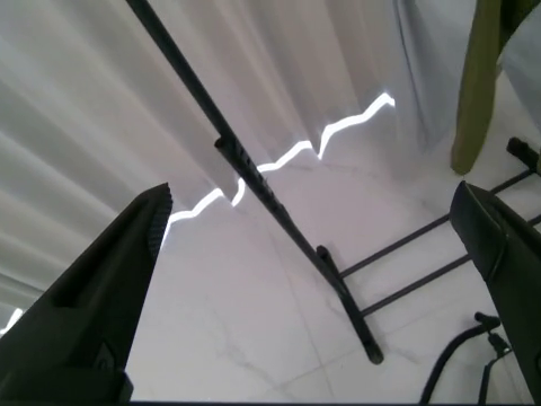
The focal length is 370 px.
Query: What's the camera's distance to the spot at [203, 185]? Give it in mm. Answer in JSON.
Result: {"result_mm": 1513}
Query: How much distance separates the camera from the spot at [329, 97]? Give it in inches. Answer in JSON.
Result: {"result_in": 55.0}
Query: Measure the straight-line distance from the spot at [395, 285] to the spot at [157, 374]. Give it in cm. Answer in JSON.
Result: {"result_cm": 83.2}
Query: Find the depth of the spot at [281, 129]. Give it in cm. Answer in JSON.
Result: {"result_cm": 145.2}
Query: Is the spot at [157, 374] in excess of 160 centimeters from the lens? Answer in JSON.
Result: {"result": false}
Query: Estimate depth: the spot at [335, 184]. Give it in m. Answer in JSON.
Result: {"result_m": 1.377}
